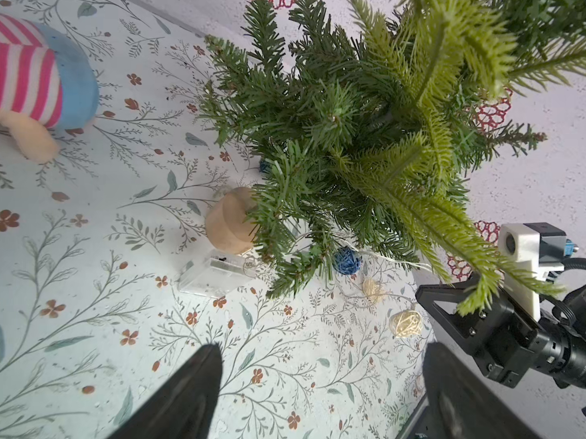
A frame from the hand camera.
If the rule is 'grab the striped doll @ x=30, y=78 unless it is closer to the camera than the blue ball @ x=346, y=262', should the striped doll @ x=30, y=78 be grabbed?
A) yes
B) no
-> B)
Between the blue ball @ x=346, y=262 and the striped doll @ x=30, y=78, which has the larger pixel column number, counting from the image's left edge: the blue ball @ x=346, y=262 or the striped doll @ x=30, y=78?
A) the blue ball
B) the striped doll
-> A)
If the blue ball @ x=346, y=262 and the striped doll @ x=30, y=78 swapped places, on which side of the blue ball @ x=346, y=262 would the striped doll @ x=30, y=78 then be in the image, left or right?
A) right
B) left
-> A)
